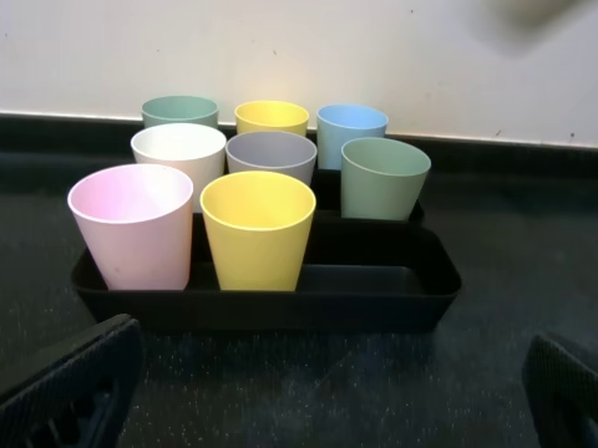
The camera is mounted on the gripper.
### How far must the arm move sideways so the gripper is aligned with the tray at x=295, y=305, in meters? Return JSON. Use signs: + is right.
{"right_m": -0.022}

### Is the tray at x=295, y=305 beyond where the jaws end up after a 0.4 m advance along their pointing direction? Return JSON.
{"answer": false}

